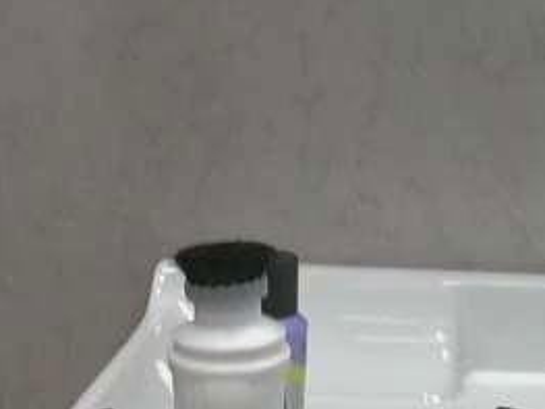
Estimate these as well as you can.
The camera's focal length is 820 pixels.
distance from camera to the surface at (x=121, y=38): 57.0 centimetres.
the surface at (x=450, y=376) camera distance: 52.3 centimetres.
distance from the surface at (x=450, y=376) to the surface at (x=42, y=235): 30.6 centimetres.
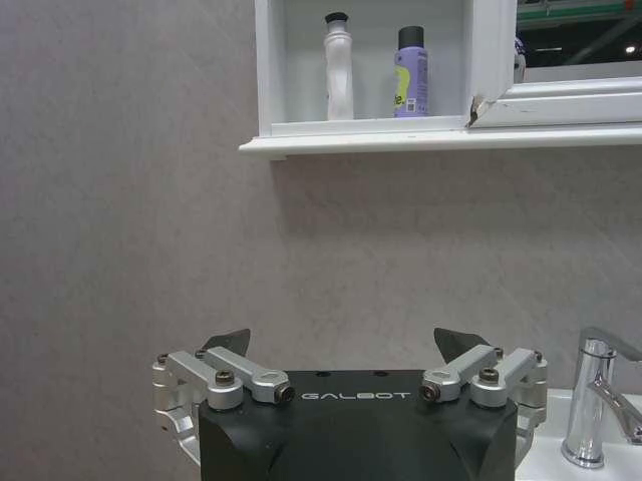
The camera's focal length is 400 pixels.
distance from camera to the surface at (x=11, y=347): 76.8 centimetres.
the surface at (x=600, y=445) camera distance: 52.7 centimetres.
distance from the surface at (x=158, y=39) to the surface at (x=128, y=462): 78.3 centimetres.
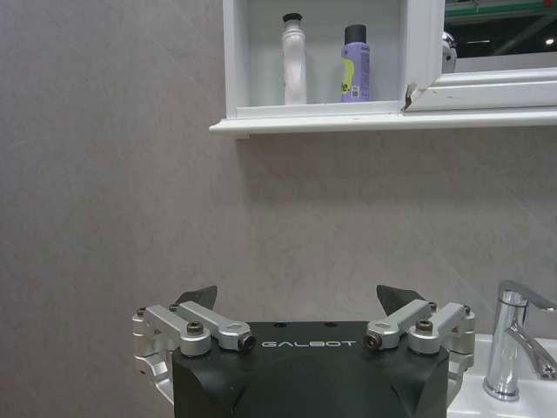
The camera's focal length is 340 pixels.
distance from camera to the surface at (x=106, y=204): 71.0 centimetres.
the surface at (x=434, y=104) camera distance: 47.1 centimetres.
distance from the surface at (x=106, y=204) to the surface at (x=485, y=23): 75.5 centimetres.
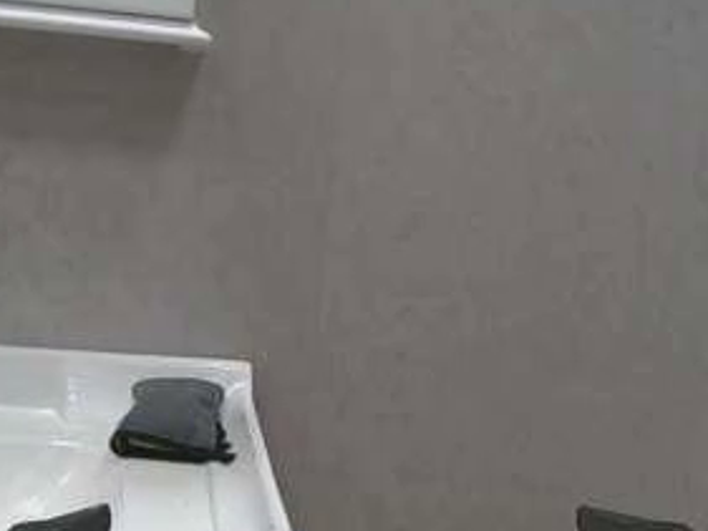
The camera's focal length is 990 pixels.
distance from camera to the surface at (x=459, y=305): 121.7 centimetres.
the surface at (x=49, y=278) camera distance: 111.5 centimetres.
distance from the surface at (x=459, y=305) to the surface at (x=49, y=278): 49.3 centimetres.
